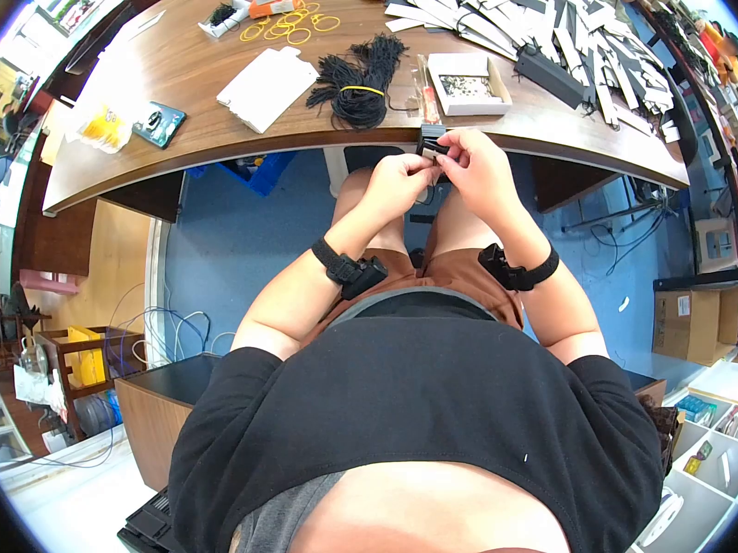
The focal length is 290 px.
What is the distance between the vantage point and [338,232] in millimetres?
336

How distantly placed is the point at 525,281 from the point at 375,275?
0.198m

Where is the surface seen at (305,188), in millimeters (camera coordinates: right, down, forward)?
(-257, -352, 1086)

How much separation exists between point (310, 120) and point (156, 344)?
1.307 metres

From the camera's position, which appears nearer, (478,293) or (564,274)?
(564,274)

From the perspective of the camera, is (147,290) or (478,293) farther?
(147,290)

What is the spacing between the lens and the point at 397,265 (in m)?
0.521

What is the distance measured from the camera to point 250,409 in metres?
0.185

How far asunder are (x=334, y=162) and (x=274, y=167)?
0.342m

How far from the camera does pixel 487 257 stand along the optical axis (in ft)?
1.171

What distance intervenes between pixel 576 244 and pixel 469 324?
1.165 metres

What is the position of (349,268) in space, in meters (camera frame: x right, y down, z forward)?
(-0.024, -0.010, 0.350)

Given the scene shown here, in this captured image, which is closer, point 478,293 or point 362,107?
point 362,107

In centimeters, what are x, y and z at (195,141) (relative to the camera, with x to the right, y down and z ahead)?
(-28.2, -21.4, 35.9)

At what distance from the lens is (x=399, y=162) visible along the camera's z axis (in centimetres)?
32.9

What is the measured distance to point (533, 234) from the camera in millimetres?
281

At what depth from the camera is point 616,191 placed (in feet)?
3.428

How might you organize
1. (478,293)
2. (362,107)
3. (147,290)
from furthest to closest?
(147,290)
(478,293)
(362,107)

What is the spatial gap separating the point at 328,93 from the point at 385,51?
0.110 m

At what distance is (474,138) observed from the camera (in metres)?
0.276

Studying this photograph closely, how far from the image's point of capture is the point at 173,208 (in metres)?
1.106

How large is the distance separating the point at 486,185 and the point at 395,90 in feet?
0.681

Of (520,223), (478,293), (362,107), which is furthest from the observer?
(478,293)
